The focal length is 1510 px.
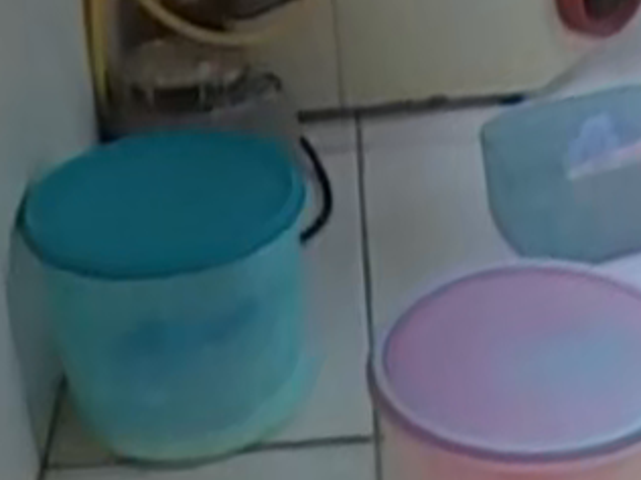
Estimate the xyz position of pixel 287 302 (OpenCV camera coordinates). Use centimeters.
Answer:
(-2.1, 4.0, 96.2)

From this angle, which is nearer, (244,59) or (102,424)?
(102,424)

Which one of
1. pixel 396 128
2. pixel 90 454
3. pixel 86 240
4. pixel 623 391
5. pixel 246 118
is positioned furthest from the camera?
pixel 396 128

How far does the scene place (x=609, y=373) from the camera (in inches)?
28.72

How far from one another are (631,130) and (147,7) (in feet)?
1.285

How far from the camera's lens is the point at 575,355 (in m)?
0.748

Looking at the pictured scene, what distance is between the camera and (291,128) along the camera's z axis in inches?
50.66

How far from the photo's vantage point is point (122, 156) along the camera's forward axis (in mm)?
985

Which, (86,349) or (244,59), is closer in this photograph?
(86,349)

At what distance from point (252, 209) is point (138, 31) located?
1.214ft

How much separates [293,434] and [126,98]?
33.5cm

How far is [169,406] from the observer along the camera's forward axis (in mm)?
947

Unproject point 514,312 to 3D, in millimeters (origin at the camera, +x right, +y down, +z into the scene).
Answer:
(101, 38, 781)

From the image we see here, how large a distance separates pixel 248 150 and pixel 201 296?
0.132 metres

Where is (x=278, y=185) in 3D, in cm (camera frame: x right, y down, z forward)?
(-2.5, -3.4, 93.5)

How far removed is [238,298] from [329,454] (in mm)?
115

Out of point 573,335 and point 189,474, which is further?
point 189,474

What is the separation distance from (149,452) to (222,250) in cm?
14.6

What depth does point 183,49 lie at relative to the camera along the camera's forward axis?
3.917ft

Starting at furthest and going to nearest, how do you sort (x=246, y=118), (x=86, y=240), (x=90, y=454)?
1. (x=246, y=118)
2. (x=90, y=454)
3. (x=86, y=240)

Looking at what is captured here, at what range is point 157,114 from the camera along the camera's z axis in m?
1.132

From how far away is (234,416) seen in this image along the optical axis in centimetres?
96.3

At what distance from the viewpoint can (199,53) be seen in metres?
1.192
